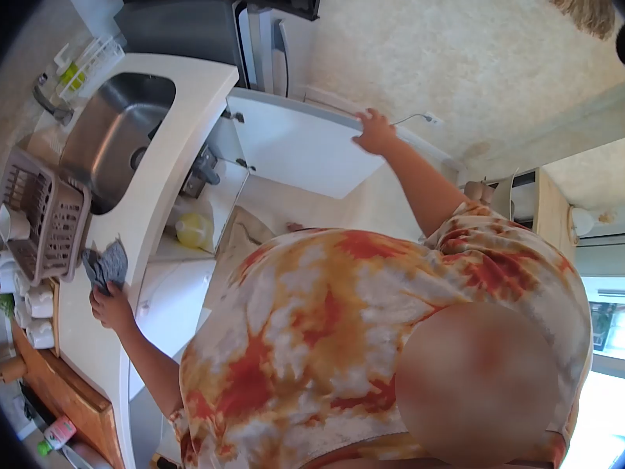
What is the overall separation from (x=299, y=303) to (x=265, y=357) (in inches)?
2.14

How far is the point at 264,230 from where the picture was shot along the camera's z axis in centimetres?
129.8

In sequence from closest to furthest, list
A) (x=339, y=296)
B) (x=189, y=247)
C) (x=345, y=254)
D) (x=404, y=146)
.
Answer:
1. (x=339, y=296)
2. (x=345, y=254)
3. (x=404, y=146)
4. (x=189, y=247)

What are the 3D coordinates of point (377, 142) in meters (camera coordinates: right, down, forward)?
(0.125, -0.181, 0.435)

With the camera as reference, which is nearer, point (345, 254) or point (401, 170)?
point (345, 254)

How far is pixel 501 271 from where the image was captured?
0.416 feet

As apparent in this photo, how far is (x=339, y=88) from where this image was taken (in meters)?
1.245

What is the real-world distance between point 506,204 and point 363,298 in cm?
94.8

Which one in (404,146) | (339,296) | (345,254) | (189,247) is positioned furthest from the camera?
(189,247)

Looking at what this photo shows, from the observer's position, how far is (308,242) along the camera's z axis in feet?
0.722

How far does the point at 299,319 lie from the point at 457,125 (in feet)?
4.724

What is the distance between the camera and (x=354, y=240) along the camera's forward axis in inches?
8.17

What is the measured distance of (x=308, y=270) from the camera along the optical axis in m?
0.190

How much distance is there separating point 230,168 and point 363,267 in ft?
3.859

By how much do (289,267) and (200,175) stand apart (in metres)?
1.039

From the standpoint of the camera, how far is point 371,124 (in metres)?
0.454

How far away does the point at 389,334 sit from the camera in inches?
5.14

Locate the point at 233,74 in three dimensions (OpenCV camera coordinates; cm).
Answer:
(-19.4, -38.1, 45.9)

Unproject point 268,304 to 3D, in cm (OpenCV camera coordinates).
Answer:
(-3.7, 5.9, 19.5)

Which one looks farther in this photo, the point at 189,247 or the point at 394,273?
the point at 189,247

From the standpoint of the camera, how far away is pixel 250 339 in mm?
185

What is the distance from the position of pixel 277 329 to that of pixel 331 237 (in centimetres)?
9.4

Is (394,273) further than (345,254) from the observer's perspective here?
No
